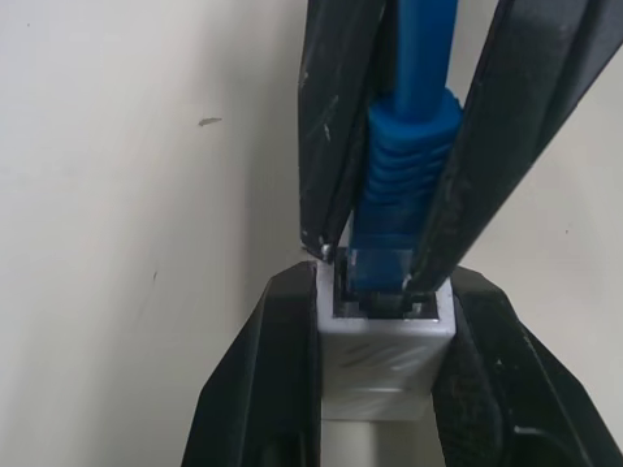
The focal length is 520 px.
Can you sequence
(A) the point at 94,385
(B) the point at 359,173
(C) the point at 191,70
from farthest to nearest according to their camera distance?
(C) the point at 191,70
(A) the point at 94,385
(B) the point at 359,173

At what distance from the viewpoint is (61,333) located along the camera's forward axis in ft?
0.348

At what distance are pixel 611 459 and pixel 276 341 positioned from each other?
1.67 inches

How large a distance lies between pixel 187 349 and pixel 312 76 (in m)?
0.066

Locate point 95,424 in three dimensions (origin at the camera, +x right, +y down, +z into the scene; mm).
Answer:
(-40, 36, 97)

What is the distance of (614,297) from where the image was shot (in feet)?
0.366

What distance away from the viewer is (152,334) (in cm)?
10.6

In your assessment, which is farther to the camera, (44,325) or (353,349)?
(44,325)

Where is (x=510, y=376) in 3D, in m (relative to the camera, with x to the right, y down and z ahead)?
(0.025, 0.018, 0.063)

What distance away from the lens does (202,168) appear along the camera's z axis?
0.130 metres

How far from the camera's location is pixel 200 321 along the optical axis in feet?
0.353

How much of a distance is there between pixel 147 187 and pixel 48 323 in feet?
0.124

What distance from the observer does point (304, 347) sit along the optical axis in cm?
6.7

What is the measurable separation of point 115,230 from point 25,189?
0.026 metres

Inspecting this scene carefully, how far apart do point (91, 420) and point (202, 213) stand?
0.050m

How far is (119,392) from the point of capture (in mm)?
100

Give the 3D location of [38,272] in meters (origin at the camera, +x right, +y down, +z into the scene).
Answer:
(-0.059, 0.009, 0.113)

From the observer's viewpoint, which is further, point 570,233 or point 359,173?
point 570,233

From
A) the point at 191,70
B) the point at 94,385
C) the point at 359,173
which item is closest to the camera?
the point at 359,173

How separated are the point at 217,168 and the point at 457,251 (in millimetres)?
81

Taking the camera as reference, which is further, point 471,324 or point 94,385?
point 94,385

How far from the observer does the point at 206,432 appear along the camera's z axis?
61mm

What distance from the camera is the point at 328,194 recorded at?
0.065 meters
